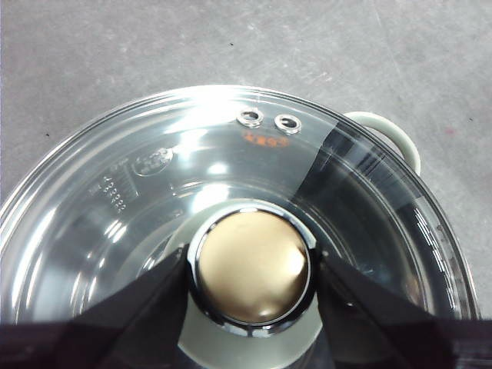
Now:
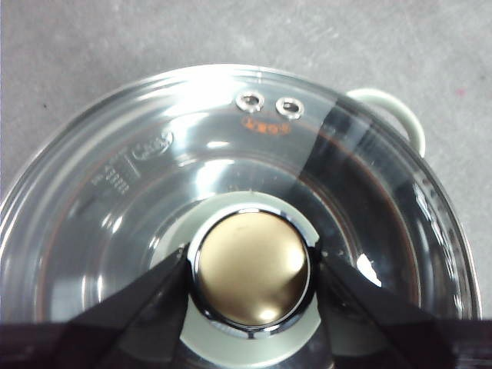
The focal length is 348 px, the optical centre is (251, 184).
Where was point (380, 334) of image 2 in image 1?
on the gripper
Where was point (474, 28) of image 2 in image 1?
[459, 75]
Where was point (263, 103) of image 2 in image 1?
[262, 118]
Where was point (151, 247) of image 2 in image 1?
[146, 267]
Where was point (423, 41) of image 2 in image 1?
[412, 85]
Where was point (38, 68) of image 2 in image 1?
[45, 100]
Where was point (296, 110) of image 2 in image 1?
[294, 125]
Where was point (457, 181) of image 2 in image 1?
[454, 216]
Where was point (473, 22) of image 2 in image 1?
[458, 70]
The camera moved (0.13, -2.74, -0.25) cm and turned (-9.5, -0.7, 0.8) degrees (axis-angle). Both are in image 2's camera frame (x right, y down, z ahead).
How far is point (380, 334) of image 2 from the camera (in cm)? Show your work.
Match in image 1: it moves with the camera, so can't triangulate
Estimated depth ≈ 9.6 cm
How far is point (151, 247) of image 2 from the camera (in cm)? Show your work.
Match in image 1: (146, 267)
Lens distortion: small
With the camera's turn undone = (146, 267) rotated by (9.5, 0.7, -0.8) degrees = (154, 209)
Disparity in y = 209 − 247 = -38 px
Pixels from centre = 209 − 184 = 25 px
Depth = (focal length × move down − pixels from centre × move ahead) / disparity = (348 × (-2.74) − 25 × (-0.25)) / (-38) = (-953.52 − (-6.25)) / (-38) = -947.27 / (-38) = 24.9 cm
